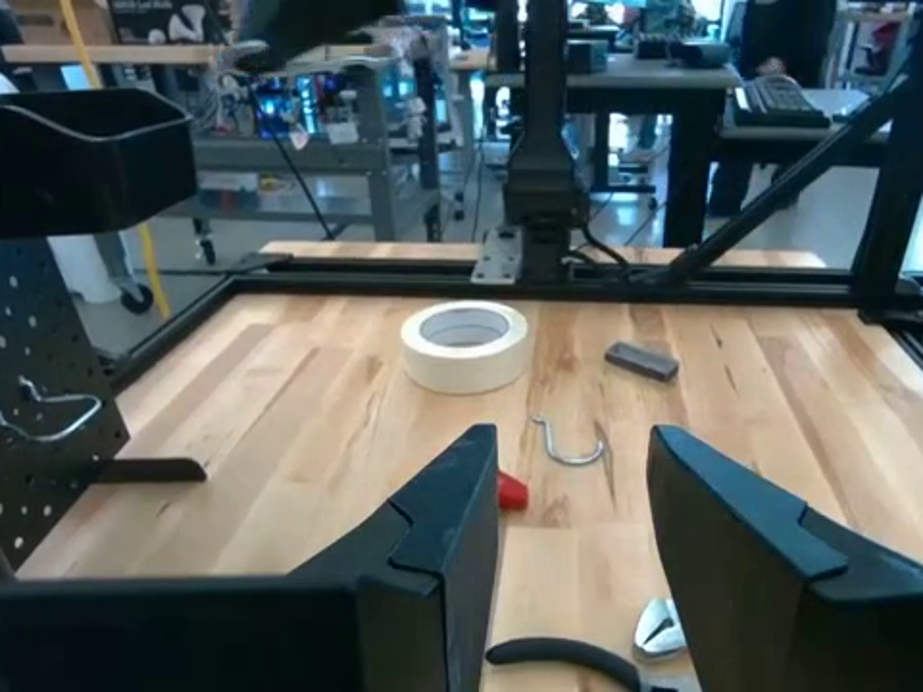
Looking through the camera, the small black bin at (60, 162) is about 25.6 cm away.
Aligning the claw with the small black bin at (60, 162) in the gripper's own frame takes 20.6 cm to the left and 4.2 cm up.
